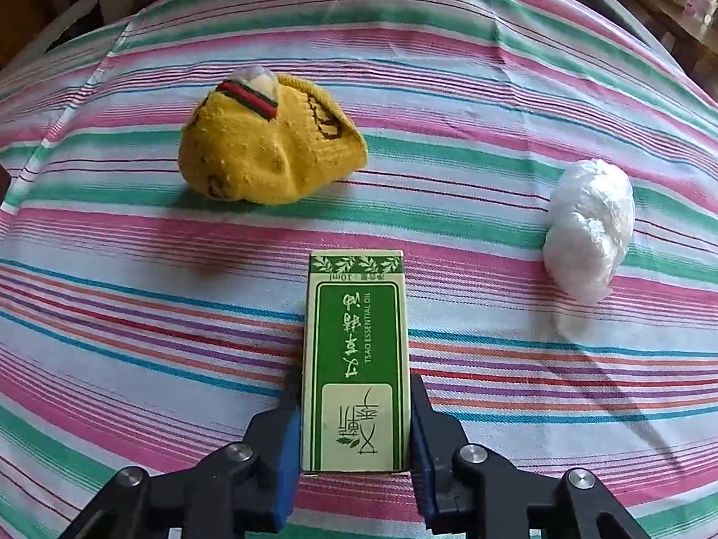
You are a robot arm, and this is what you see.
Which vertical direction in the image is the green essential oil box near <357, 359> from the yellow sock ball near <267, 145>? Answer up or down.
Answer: down
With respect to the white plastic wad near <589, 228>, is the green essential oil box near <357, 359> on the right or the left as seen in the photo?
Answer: left
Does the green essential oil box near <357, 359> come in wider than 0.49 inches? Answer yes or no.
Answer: yes
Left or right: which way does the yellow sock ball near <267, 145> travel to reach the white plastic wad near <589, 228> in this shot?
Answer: right
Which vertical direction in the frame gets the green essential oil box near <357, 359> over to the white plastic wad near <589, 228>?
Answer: up
